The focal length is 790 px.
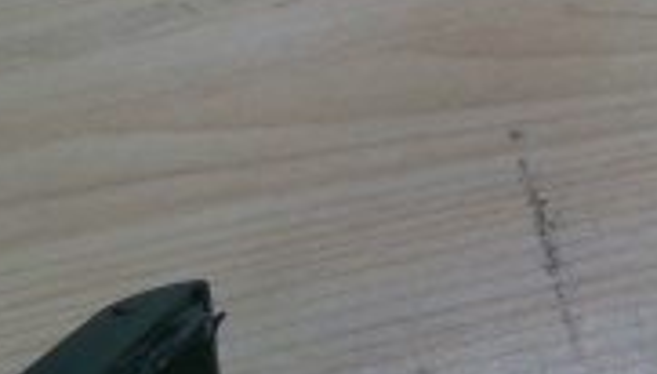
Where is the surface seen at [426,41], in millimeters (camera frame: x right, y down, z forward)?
(20, -28, 158)

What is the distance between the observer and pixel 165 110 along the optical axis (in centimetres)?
16.4

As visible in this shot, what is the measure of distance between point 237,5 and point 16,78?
47mm

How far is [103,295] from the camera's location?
14.5 centimetres

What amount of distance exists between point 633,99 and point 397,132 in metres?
0.044

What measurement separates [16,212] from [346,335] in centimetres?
6.9

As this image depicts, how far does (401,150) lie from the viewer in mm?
145

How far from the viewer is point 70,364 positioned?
7.6 cm

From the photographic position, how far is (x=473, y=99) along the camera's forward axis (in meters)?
0.148

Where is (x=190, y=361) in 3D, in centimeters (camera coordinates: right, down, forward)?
(-1.4, 1.9, 8.7)

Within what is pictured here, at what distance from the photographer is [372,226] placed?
0.453ft

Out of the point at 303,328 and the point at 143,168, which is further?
the point at 143,168

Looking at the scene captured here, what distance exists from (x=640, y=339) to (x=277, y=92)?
0.274 feet

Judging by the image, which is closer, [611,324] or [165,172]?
[611,324]

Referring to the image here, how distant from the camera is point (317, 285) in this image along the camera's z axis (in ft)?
0.442

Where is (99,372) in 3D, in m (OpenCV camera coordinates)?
(-0.020, 0.017, 0.074)

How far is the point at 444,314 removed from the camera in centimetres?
12.6

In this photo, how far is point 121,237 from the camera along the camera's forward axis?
15.0 centimetres

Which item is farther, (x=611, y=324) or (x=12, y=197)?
(x=12, y=197)

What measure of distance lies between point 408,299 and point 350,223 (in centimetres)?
1.8

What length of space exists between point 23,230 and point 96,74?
0.119ft
